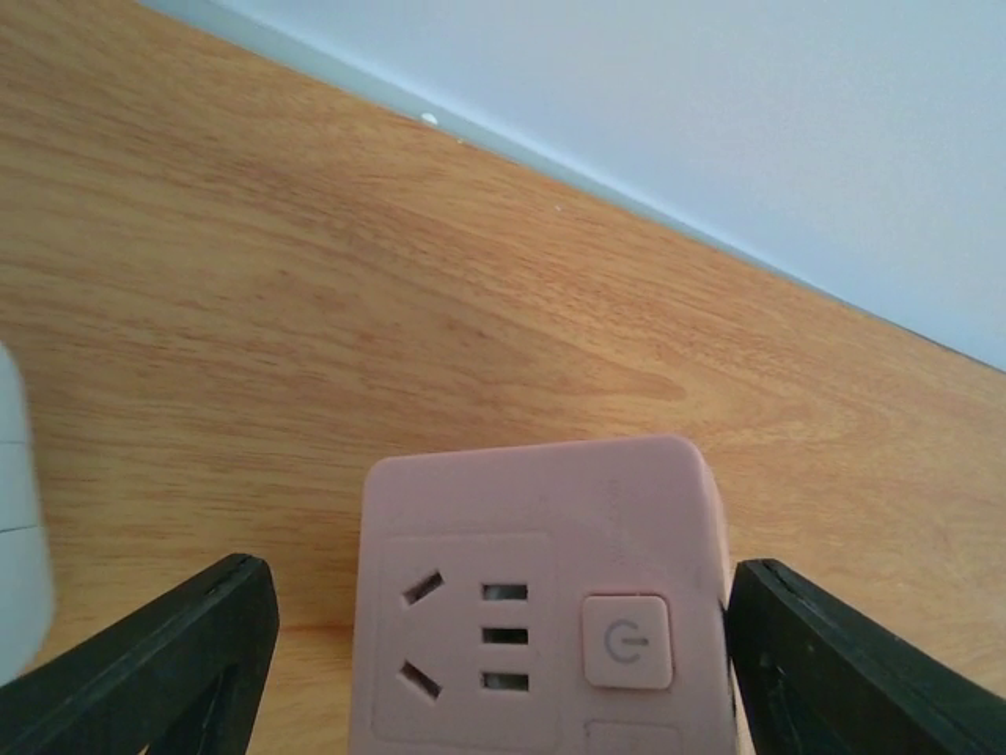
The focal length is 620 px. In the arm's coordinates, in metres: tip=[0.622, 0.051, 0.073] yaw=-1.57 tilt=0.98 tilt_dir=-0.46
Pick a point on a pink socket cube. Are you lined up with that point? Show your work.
Pink socket cube: pixel (543, 504)
Where the gripper would land if it went straight down: (502, 591)
Error right in the picture ≈ -0.003 m
Error up in the picture ≈ 0.011 m
Picture right, in the arm's axes = (cos(yaw), sin(yaw)) = (cos(-1.57), sin(-1.57)) = (0.001, -1.000)
Picture up, in the arm's axes = (-sin(yaw), cos(yaw)) = (1.000, 0.001)
Move = error right × picture right + error up × picture up = -0.003 × (0.001, -1.000) + 0.011 × (1.000, 0.001) = (0.011, 0.003) m
New position = tip + move = (0.622, 0.051) + (0.011, 0.003) = (0.633, 0.054) m
Distance to move = √(0.011² + 0.003²) = 0.011 m
Lined up (within 0.02 m)? 0.011 < 0.02, so yes
